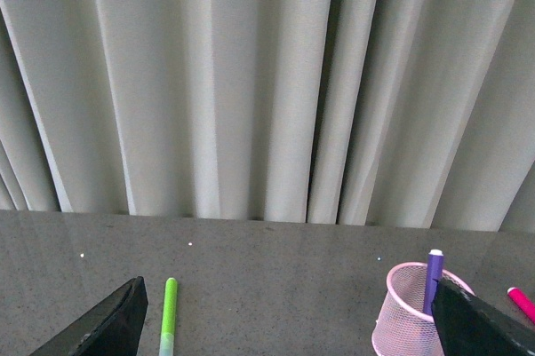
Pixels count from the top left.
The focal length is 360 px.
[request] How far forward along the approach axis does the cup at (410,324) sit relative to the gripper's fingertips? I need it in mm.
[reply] 180 millimetres ahead.
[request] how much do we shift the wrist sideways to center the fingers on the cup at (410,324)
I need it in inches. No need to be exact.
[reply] Maybe 6 inches right.
